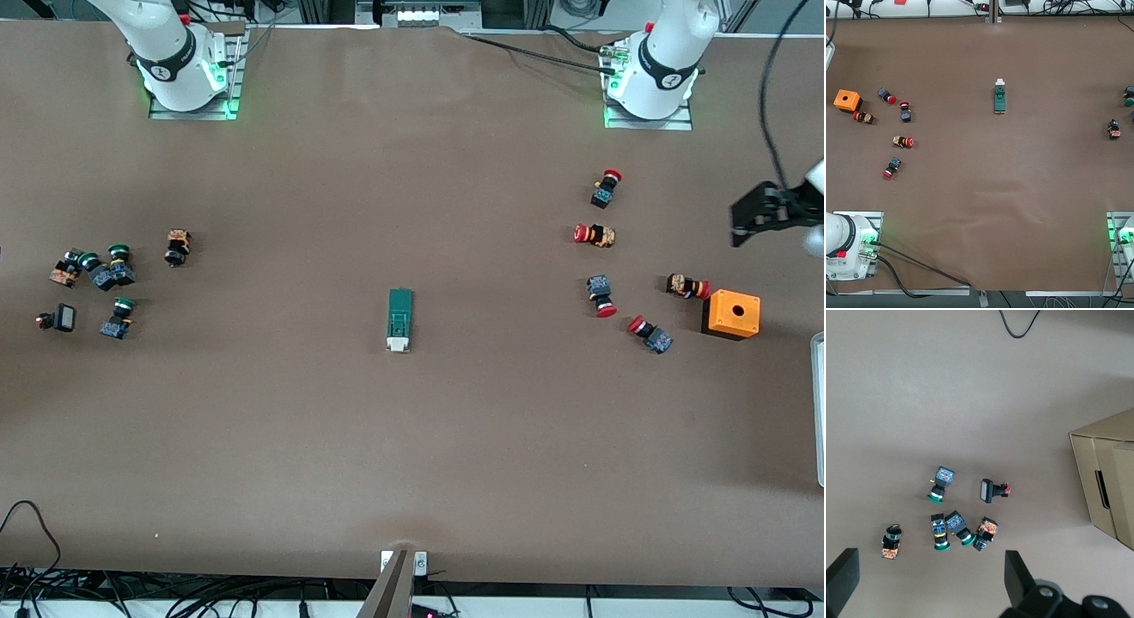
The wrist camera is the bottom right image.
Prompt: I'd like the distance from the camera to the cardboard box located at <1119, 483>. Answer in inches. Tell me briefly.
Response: 16.7 inches.

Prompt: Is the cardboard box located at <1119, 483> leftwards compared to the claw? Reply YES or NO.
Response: NO

